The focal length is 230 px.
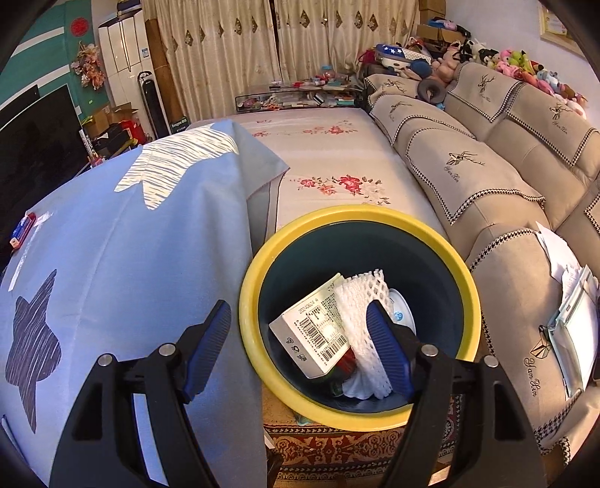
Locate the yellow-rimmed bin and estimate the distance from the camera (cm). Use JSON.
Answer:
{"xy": [251, 338], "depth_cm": 17.0}

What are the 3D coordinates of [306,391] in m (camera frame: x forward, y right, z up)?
(0.172, 0.007, -0.127)

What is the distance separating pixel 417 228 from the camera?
9.40 inches

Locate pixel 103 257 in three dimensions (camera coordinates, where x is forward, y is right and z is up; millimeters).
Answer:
(178, -205, -13)

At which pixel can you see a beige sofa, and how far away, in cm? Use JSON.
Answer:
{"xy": [488, 180], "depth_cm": 61.0}

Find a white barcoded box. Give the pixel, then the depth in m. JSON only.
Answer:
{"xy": [315, 330], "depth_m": 0.214}

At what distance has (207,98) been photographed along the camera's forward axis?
2.106 m

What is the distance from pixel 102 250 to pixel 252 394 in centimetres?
21.1

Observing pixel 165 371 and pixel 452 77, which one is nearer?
pixel 165 371

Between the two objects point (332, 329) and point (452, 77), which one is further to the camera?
point (452, 77)

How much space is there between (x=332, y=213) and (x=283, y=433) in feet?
2.433

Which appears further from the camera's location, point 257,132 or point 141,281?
point 257,132

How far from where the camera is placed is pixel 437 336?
207mm

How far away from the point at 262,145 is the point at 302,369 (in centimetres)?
34.7

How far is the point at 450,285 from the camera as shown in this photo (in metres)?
0.207

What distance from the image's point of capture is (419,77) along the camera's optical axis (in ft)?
4.329

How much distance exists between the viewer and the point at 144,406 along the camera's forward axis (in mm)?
99

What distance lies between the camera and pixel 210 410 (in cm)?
10.3

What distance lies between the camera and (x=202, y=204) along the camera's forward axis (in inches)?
8.19

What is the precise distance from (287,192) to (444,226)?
715mm

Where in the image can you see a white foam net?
[360, 300]
